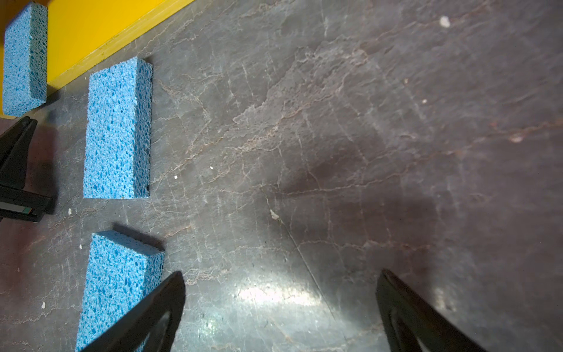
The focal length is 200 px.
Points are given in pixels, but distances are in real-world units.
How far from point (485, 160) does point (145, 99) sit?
9.61 inches

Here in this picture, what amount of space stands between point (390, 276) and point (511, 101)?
95 millimetres

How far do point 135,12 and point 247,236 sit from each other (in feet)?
0.716

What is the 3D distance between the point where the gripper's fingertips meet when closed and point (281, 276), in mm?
38

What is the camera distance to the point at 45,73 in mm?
244

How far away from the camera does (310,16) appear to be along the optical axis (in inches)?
5.22

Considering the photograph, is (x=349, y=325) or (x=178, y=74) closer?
(x=349, y=325)

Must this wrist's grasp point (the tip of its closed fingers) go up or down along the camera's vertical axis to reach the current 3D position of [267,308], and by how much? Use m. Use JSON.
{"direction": "down", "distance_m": 0.035}

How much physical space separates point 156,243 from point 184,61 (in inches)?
5.99

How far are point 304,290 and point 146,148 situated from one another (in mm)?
173

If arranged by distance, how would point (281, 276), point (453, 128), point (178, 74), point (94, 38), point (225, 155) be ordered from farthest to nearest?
point (94, 38), point (178, 74), point (225, 155), point (281, 276), point (453, 128)

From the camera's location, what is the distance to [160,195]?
0.176 meters

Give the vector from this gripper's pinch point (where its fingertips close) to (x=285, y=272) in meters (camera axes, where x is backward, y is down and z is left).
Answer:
(-0.034, 0.011, -0.006)

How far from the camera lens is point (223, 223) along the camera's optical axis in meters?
0.149

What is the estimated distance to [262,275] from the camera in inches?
5.30

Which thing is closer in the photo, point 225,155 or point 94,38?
point 225,155

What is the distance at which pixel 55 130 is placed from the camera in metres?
0.254

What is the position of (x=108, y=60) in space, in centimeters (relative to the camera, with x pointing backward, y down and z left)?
(-21.9, -11.5, 18.7)

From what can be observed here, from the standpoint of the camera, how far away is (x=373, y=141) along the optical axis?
0.114 m

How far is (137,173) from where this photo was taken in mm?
173

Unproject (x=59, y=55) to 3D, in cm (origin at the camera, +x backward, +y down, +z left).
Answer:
(-23.6, -13.0, 26.1)

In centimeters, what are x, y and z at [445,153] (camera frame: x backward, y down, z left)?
(-10.1, -0.9, -8.6)

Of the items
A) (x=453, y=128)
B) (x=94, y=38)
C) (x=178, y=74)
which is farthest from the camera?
(x=94, y=38)

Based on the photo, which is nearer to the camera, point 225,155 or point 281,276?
point 281,276

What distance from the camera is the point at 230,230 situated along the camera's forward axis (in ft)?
0.480

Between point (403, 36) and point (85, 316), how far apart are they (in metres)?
0.320

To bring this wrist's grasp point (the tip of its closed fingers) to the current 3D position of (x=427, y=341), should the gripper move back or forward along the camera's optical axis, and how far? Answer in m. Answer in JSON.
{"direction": "back", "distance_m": 0.030}
